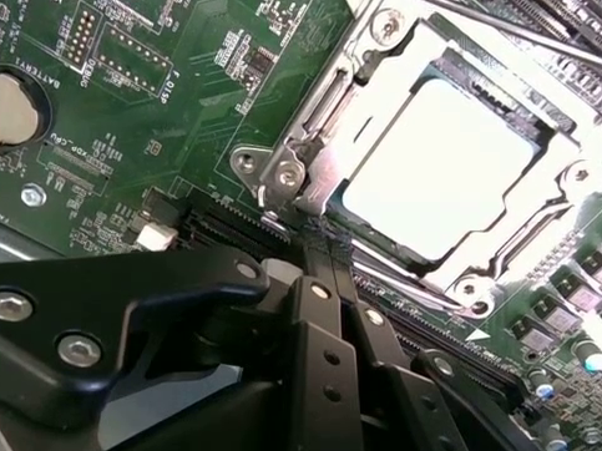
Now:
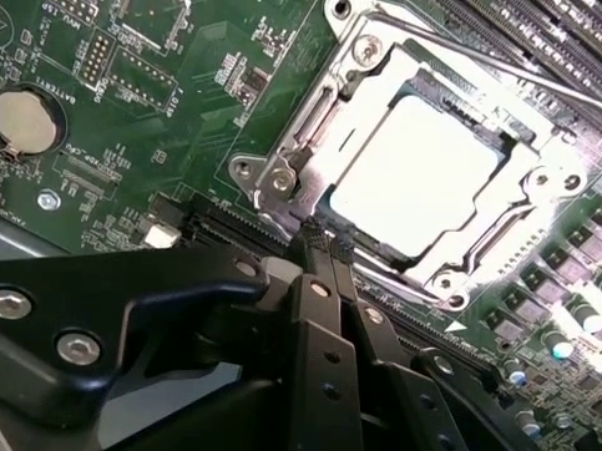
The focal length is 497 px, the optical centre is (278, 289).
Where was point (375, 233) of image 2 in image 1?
[391, 234]
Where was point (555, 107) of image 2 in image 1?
[599, 93]
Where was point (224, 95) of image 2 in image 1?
[226, 78]
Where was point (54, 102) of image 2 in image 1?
[36, 87]
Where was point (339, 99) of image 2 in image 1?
[354, 82]
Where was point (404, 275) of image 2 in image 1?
[423, 280]
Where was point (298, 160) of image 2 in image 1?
[307, 151]
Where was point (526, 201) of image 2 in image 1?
[562, 198]
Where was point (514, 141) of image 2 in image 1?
[551, 131]
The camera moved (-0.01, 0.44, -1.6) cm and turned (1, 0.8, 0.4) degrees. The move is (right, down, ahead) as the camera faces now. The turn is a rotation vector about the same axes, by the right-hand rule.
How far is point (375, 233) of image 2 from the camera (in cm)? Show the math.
Match in image 1: (391, 234)
Lens distortion: small
With the camera's turn undone = (391, 234) rotated by (-1, -0.8, -0.4) degrees = (383, 242)
Parallax in y = 242 - 233 = 9 px, too small to triangulate
Estimated depth ~ 16.6 cm
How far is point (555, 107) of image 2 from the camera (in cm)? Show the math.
Match in image 1: (599, 93)
Lens distortion: small
With the camera's turn undone = (599, 93) rotated by (-1, -0.8, -0.4) degrees = (586, 102)
Parallax in x = 586 - 555 = 31 px
Pixels from centre = 586 - 278 = 308 px
Depth = (focal length * move right - pixels from centre * move ahead) / parallax = (497 * (-0.01) - 308 * (-1.6)) / 31 = (-4.97 - (-492.8)) / 31 = 487.83 / 31 = 15.7 cm
